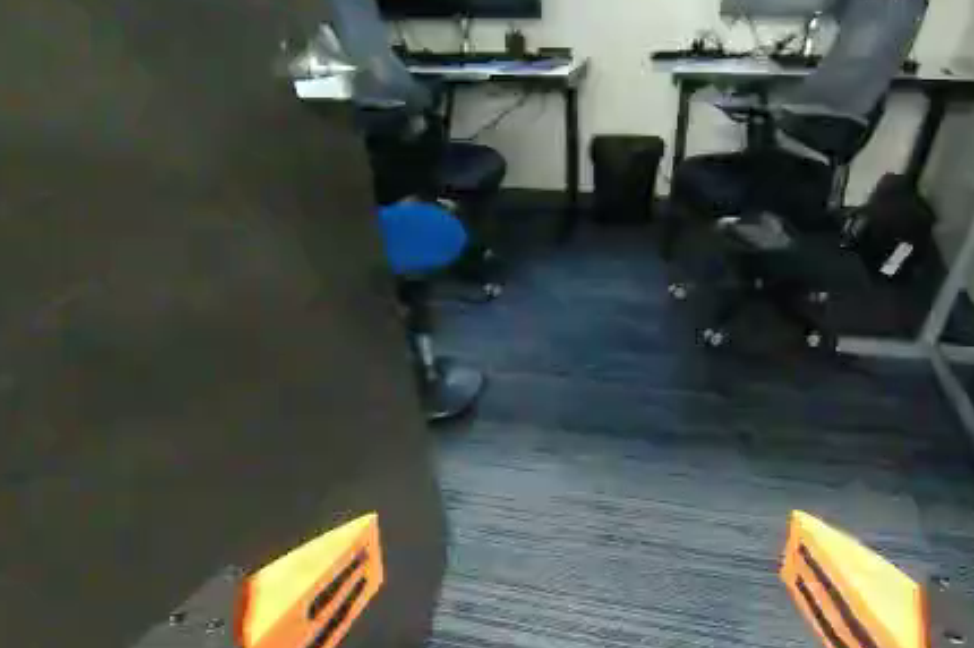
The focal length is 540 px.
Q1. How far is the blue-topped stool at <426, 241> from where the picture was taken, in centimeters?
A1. 138.1

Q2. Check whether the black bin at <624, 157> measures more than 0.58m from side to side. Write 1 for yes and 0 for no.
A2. 0

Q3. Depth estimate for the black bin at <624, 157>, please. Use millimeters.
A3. 2726

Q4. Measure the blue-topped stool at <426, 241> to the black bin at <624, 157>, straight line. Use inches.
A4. 67.1

